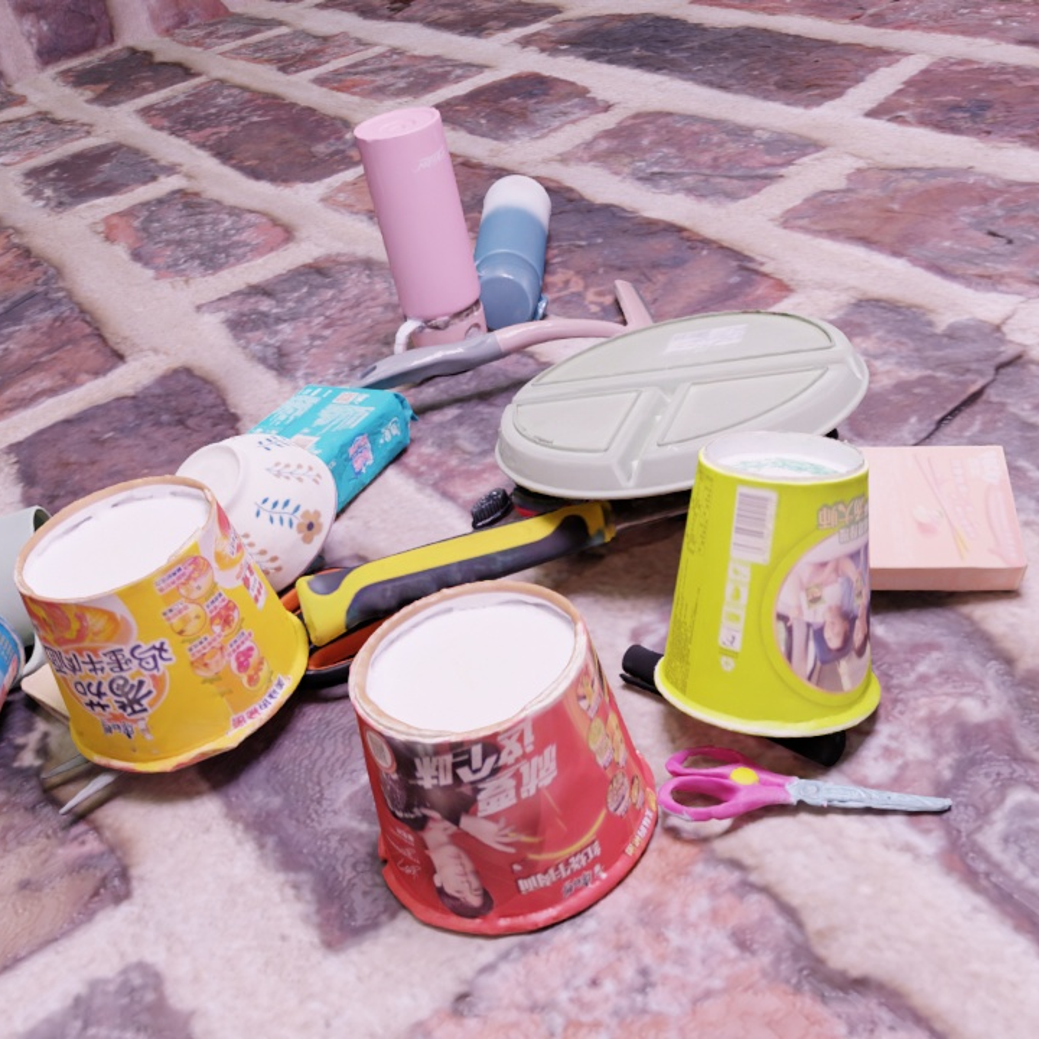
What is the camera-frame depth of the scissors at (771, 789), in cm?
61.2
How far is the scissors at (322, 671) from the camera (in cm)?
76.5
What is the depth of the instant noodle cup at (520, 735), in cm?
60.9
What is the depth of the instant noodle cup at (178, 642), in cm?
71.4
